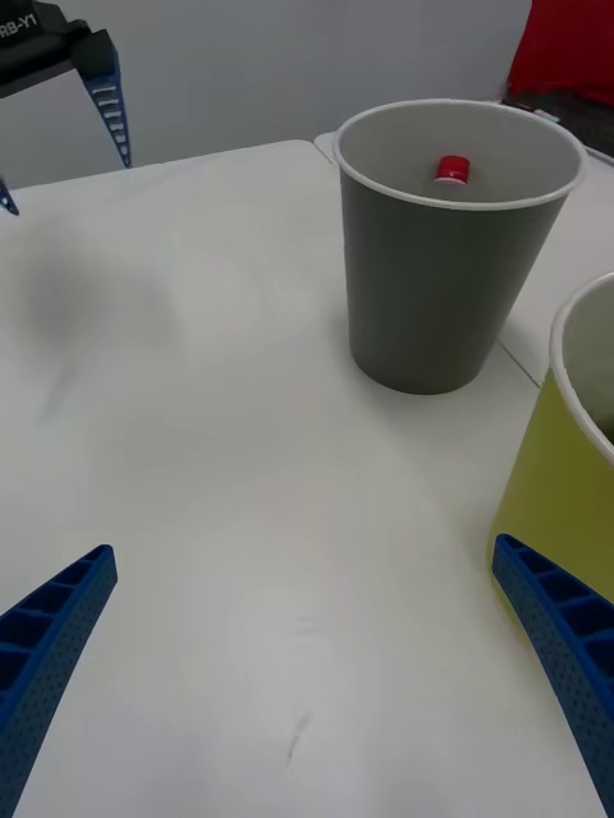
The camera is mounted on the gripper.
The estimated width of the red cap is 3.0 cm.
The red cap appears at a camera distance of 49.4 cm.
